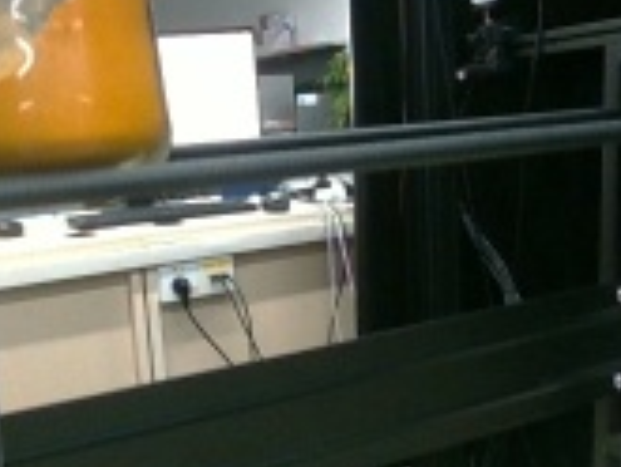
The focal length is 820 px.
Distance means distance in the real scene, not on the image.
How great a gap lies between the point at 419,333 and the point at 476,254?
3.706 ft

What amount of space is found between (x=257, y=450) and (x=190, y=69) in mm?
1701

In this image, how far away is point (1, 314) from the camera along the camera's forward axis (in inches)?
54.40

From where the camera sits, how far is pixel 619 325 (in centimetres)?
37.8

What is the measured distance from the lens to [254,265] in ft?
5.38

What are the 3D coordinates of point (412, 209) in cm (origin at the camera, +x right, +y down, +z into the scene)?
(16.8, -4.0, 140.4)

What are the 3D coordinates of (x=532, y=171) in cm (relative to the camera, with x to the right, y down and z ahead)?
(33.7, -9.4, 129.3)

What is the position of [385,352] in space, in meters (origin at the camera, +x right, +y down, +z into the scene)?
(0.028, 0.045, 0.313)

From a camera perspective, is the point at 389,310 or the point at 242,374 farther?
the point at 389,310

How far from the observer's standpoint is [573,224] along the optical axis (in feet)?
4.09

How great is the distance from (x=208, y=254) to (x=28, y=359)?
0.38m

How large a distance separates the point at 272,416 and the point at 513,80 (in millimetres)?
1059

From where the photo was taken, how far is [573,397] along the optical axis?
37.3 centimetres

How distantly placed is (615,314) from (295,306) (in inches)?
52.93

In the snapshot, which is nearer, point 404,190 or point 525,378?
point 525,378

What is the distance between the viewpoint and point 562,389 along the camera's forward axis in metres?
0.37

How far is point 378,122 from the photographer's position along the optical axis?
1.35 meters

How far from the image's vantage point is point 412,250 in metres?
1.42

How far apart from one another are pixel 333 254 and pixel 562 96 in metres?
0.65

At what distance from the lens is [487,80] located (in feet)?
4.21
